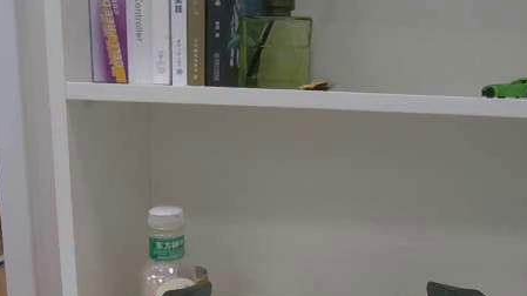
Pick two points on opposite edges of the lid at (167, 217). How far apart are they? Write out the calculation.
Actual size ~ 3.9 cm
Opposite edges: (148, 217), (183, 217)
Size in pixels = 183 - 148 = 35 px
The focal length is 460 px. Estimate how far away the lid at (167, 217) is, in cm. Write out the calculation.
Depth = focal length * actual size / size in pixels = 460 * 3.9 / 35 = 51.3 cm
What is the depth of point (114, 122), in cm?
60.3
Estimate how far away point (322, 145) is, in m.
0.722
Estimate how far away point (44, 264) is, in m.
0.796
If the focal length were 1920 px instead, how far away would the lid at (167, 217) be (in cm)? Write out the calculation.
Depth = focal length * actual size / size in pixels = 1920 * 3.9 / 35 = 213.9 cm
